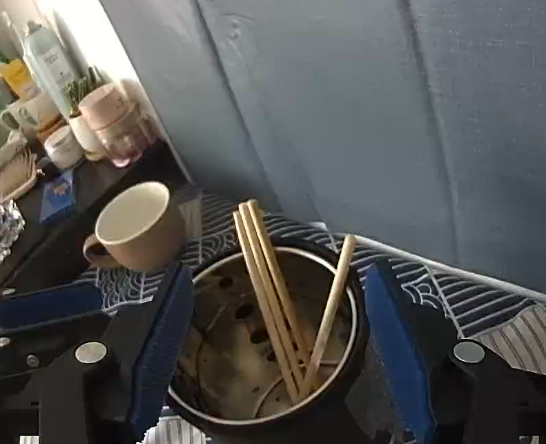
[request] Tell me the distance from the viewpoint to the spot at pixel [403, 136]. [cm] A rough figure will do.
[reply] 27 cm
[request] Determine whether the spot at pixel [194, 422] is positioned at a distance of less than 30 cm from the camera. (yes/no)
[reply] yes
[request] Tell me the distance from the viewpoint to the spot at pixel [234, 298]. [cm] A rough figure will do.
[reply] 24 cm
[request] Is the spot at pixel [289, 274] more than 10 cm from where the picture was taken? (yes/no)
[reply] yes
[request] Depth check: which is nearer the camera, the spot at pixel [192, 384] or the spot at pixel [144, 172]?
[reply] the spot at pixel [192, 384]
[request] What's the camera's distance to the spot at pixel [262, 256]? [cm] A rough figure will do.
[reply] 22 cm
[request] How far is the spot at pixel [192, 384] to the spot at pixel [234, 298]? [cm] A rough figure will do.
[reply] 6 cm
